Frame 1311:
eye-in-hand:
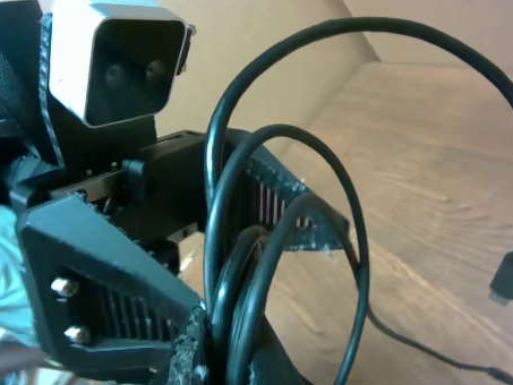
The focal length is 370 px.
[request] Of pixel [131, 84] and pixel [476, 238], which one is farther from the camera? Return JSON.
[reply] {"estimate": "pixel [476, 238]"}
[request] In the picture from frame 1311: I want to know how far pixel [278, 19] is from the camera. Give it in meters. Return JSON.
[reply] {"estimate_m": 0.876}
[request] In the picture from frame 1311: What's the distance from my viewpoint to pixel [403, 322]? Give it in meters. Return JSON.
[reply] {"estimate_m": 0.502}
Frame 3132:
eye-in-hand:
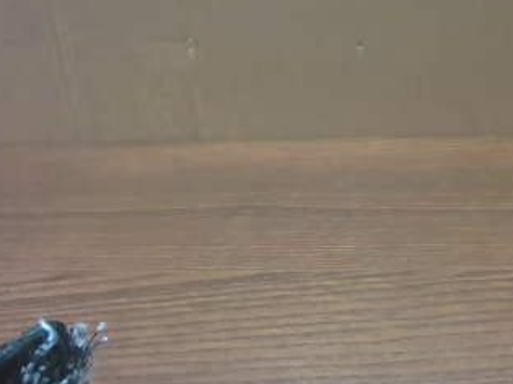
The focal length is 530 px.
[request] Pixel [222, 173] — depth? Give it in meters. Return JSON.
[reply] {"estimate_m": 0.580}
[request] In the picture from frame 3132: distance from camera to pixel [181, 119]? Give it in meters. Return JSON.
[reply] {"estimate_m": 0.656}
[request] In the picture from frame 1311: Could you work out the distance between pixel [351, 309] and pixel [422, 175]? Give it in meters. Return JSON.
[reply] {"estimate_m": 0.254}
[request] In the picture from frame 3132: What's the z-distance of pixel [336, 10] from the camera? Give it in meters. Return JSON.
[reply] {"estimate_m": 0.559}
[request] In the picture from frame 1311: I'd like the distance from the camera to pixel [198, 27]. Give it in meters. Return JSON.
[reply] {"estimate_m": 0.821}
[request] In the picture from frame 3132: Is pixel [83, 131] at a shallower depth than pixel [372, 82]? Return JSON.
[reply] {"estimate": false}
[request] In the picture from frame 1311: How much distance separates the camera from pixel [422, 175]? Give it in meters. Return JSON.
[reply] {"estimate_m": 0.630}
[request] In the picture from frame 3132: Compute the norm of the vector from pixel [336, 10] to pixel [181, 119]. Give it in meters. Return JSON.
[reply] {"estimate_m": 0.227}
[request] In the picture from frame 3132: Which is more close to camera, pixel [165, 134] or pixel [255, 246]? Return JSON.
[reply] {"estimate": "pixel [255, 246]"}
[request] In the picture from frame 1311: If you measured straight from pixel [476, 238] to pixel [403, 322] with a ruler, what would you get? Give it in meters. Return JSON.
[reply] {"estimate_m": 0.149}
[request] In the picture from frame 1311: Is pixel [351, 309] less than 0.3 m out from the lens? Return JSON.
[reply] {"estimate": false}
